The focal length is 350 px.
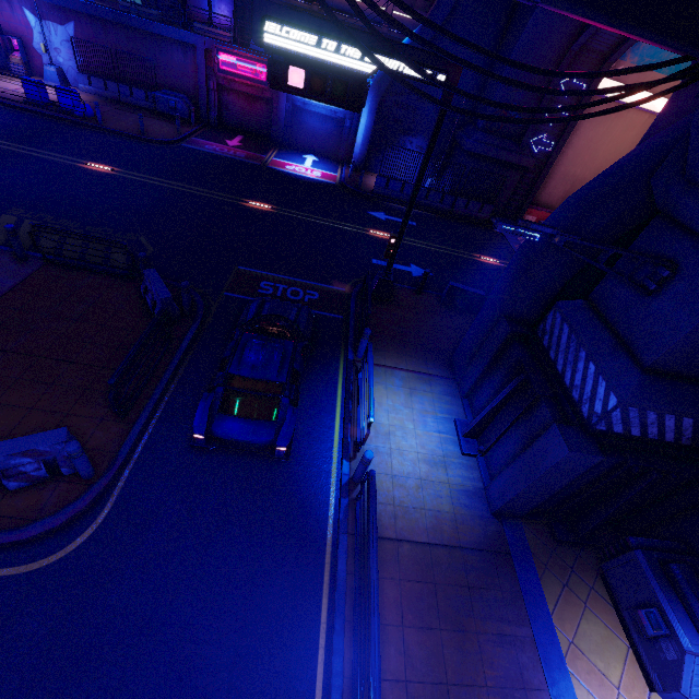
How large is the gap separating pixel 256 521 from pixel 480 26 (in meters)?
26.8

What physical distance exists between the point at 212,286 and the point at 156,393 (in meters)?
4.88

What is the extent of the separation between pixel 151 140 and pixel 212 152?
328 cm

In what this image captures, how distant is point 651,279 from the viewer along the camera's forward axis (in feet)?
20.0

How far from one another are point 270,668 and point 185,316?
28.1ft

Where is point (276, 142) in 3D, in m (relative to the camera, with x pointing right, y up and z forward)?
(-5.28, 15.05, 25.42)

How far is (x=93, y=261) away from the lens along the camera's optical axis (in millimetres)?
10680

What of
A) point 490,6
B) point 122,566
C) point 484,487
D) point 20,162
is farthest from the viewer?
point 490,6

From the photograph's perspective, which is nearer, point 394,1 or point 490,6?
point 394,1

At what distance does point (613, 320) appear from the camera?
6.83 m

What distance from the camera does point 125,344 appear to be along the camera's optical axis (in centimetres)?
915

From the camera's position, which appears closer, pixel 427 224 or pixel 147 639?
pixel 147 639

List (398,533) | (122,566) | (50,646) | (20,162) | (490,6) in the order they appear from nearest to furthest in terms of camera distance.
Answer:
(50,646)
(122,566)
(398,533)
(20,162)
(490,6)

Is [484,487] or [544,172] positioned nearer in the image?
[484,487]

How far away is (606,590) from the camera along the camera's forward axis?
7.37 m

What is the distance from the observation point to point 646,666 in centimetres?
627

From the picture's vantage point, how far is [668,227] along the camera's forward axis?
6078mm

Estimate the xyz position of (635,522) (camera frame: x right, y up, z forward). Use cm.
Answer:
(660, -400, 808)

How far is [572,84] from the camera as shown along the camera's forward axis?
1900 cm

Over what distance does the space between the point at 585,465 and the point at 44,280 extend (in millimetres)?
14364

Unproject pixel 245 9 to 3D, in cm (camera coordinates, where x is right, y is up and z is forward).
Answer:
(-752, 2452, 2519)

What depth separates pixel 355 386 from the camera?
391 inches

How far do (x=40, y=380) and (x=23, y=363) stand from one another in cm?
74
